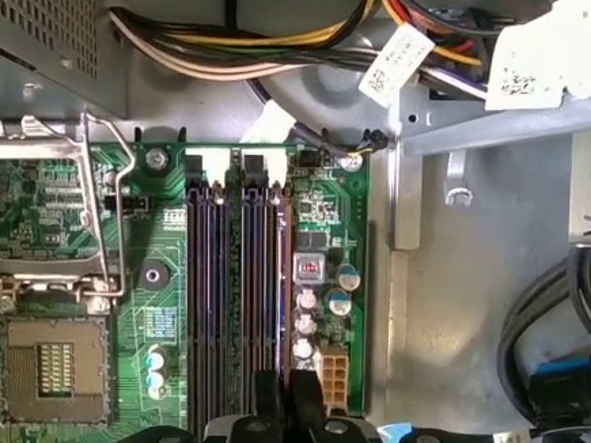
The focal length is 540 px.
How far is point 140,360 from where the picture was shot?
201mm

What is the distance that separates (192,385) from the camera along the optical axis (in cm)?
19.8

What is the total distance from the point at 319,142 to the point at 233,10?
6.0 centimetres

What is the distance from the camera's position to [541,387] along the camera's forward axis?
0.222 meters

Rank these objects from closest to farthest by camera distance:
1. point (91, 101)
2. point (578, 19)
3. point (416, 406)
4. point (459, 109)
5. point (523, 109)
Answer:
point (578, 19)
point (523, 109)
point (91, 101)
point (459, 109)
point (416, 406)

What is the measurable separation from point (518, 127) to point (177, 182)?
12.1 centimetres

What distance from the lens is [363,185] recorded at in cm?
20.5

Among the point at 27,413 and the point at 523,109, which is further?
the point at 27,413

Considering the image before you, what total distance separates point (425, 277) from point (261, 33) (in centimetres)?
11.7

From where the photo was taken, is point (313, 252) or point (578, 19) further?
point (313, 252)

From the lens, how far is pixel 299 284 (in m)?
0.197

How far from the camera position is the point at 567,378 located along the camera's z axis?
0.219m

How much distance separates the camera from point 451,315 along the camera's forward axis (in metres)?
0.228

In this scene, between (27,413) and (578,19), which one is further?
(27,413)

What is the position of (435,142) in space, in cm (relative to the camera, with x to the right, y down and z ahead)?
(4.3, -2.4, 17.0)

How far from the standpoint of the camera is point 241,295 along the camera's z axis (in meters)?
0.197

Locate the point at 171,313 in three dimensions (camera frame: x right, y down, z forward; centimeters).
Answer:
(-4.7, 3.5, 20.1)

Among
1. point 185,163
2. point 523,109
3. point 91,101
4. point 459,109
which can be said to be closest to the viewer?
point 523,109

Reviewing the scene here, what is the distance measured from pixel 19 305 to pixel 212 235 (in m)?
0.079

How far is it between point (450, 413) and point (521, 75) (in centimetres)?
16.8

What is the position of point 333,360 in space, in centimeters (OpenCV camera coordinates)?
(1.3, 5.0, 19.6)

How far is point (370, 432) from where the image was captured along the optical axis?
120 mm

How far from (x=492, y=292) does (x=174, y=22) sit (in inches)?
6.58
